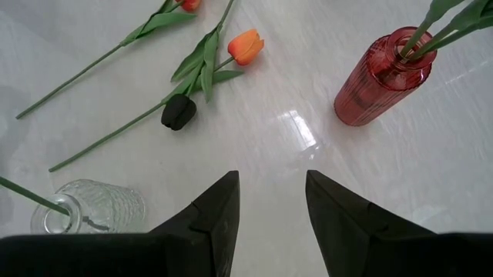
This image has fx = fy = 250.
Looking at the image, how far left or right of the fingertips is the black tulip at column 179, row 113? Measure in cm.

9.4 centimeters left to line up with the black tulip at column 179, row 113.

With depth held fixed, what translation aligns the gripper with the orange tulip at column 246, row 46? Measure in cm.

Shift it 1.5 centimeters left and 5.6 centimeters up.

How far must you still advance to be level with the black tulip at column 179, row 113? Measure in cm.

Around 18.8 centimeters forward.

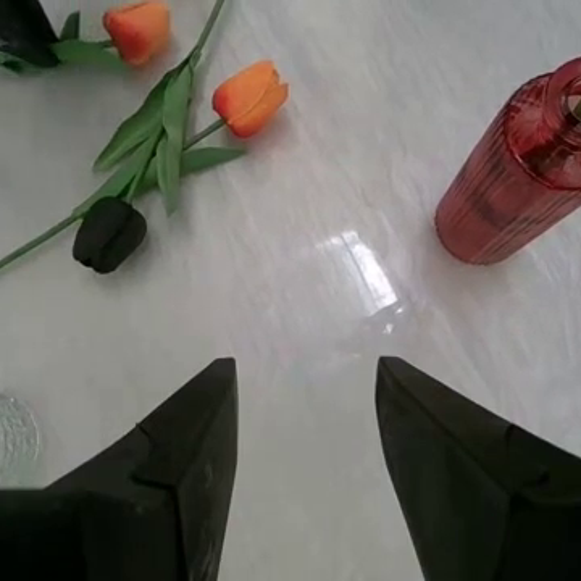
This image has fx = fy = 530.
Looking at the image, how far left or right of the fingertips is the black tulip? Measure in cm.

9.5 centimeters left to line up with the black tulip.

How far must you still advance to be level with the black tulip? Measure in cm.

Around 18.8 centimeters forward.

